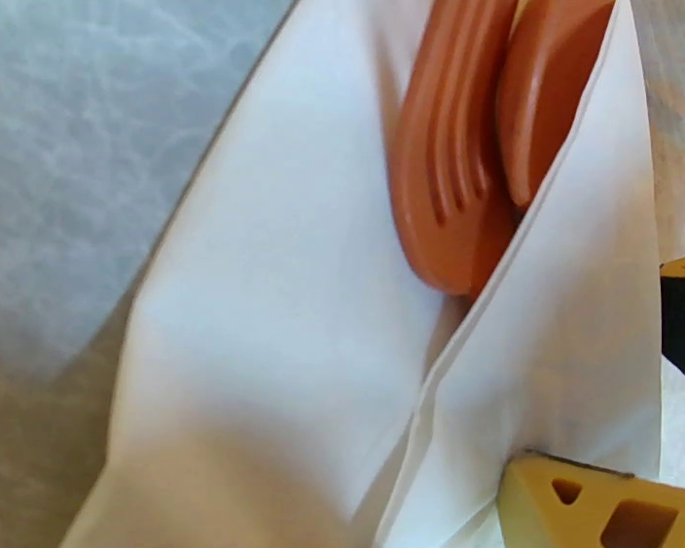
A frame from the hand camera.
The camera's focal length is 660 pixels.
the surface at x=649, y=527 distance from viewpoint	3.3in.
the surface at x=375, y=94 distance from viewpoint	3.3in.
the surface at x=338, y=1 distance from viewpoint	3.0in.
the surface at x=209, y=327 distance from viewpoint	2.8in.
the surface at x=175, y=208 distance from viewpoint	2.6in.
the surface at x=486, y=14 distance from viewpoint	3.5in.
